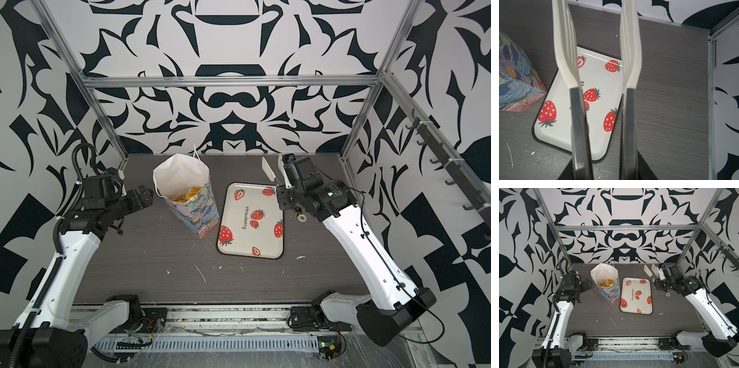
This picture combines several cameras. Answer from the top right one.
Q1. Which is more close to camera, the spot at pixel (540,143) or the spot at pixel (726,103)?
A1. The spot at pixel (540,143)

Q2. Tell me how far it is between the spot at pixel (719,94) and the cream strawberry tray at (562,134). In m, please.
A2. 0.62 m

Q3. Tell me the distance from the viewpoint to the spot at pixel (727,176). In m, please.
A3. 0.39 m

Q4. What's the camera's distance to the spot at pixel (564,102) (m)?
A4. 0.36 m

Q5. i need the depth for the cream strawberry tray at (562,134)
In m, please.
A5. 0.34 m

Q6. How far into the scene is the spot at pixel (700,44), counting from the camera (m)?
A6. 0.48 m

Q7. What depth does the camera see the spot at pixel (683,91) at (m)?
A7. 0.43 m

